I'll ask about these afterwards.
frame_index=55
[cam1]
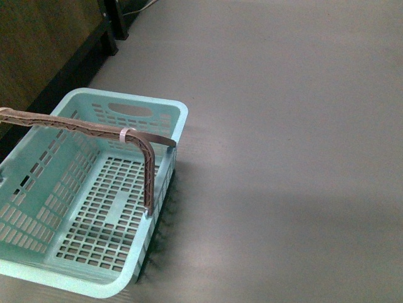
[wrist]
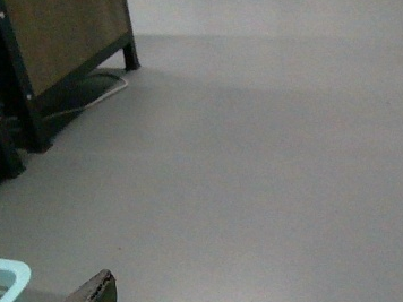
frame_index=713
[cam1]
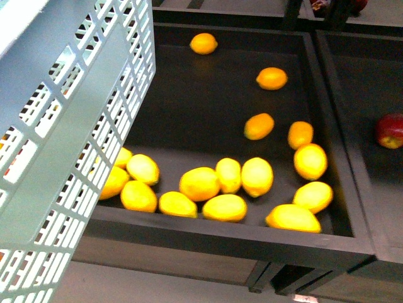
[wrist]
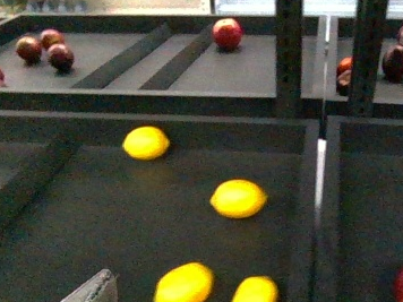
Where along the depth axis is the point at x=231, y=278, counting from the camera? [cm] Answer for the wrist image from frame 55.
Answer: about 80.4 centimeters
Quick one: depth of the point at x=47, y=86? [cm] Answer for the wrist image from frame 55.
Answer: about 127.5 centimeters
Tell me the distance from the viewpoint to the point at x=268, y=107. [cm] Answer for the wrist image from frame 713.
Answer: about 94.2 centimeters
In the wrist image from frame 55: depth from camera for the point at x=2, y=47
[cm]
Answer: about 113.0 centimeters
